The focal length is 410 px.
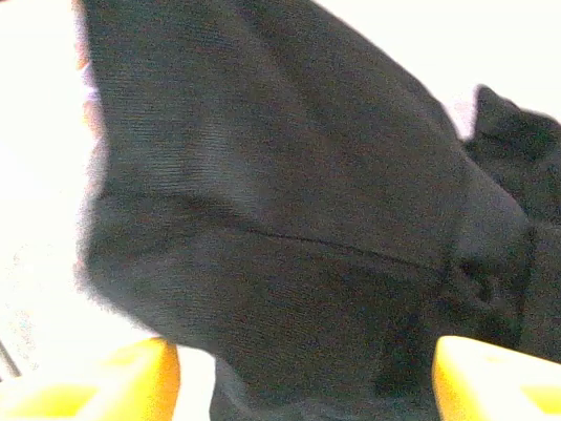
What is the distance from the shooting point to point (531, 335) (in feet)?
0.67

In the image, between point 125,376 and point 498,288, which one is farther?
point 498,288

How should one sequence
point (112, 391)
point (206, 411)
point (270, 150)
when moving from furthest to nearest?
1. point (206, 411)
2. point (270, 150)
3. point (112, 391)

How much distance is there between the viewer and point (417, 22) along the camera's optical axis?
0.46 m

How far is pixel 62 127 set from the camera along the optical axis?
704mm

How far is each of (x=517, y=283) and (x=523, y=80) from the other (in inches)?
8.68

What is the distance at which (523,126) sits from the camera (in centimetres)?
28.4

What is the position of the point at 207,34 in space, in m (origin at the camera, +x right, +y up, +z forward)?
(-0.016, 0.039, 0.091)

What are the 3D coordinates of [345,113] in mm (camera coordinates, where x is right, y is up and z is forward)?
(20, 30, 125)

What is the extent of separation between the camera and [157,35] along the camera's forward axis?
0.286 ft

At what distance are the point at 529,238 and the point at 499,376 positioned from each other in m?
0.19

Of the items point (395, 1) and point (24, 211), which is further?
point (24, 211)

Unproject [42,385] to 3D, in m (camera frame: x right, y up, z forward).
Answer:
(-0.041, -0.030, 0.073)

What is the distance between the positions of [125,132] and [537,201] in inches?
9.85

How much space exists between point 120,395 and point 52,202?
687 mm

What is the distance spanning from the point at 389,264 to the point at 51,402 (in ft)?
0.32

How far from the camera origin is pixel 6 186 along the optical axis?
0.67 metres

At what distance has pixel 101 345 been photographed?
44.1 cm

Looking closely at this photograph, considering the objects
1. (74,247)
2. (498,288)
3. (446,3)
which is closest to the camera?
(498,288)

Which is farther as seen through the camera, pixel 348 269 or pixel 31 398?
pixel 348 269

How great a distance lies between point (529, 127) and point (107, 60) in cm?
29.2

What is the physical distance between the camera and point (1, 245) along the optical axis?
2.226ft

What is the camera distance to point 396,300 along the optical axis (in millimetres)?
139
